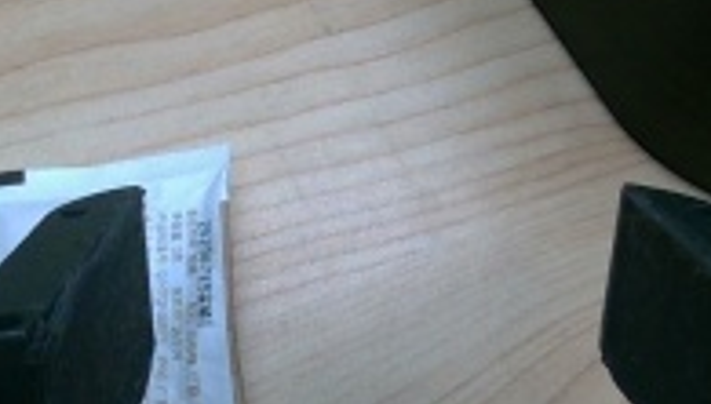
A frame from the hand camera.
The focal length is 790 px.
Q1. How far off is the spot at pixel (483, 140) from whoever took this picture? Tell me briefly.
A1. Depth: 164 mm.

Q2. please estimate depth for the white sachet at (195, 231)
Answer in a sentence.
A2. Its depth is about 140 mm.

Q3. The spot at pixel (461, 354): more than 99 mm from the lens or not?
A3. Yes

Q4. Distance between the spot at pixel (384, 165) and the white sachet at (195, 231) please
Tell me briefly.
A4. Close to 41 mm.

